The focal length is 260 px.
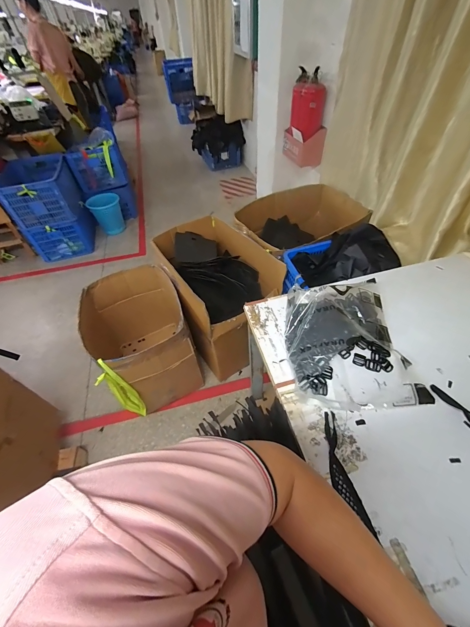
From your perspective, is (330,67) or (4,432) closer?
(4,432)

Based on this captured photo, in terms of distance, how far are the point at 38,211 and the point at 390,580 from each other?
239.9 centimetres

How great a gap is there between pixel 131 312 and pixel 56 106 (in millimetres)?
1952

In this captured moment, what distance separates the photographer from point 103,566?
13.2 cm

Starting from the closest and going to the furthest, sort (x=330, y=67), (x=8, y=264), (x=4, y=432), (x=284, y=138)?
(x=4, y=432) → (x=330, y=67) → (x=284, y=138) → (x=8, y=264)

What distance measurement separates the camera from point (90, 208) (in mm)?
2141

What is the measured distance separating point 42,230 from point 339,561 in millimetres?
2330

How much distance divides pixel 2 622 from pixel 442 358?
2.496ft

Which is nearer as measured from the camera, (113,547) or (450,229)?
(113,547)

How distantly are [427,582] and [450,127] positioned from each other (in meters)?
1.244

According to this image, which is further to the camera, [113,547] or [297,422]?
[297,422]

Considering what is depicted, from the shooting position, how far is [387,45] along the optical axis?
1002 millimetres

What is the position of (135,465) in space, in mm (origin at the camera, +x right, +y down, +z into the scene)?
(-72, 111, 190)

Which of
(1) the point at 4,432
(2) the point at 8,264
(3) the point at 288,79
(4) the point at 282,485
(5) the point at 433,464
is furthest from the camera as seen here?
(2) the point at 8,264

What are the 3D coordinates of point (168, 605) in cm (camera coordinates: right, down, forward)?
(-3.7, 16.1, 14.3)

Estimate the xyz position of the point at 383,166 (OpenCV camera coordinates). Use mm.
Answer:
(657, -651, 1155)

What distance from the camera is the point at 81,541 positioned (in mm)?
134

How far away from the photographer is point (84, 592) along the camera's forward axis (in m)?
0.123

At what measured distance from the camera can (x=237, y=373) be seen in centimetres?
140.5

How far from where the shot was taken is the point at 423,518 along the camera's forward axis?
0.431 m

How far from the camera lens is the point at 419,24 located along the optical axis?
0.852m

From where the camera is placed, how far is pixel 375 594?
250mm

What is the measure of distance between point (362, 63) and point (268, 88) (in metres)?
0.788
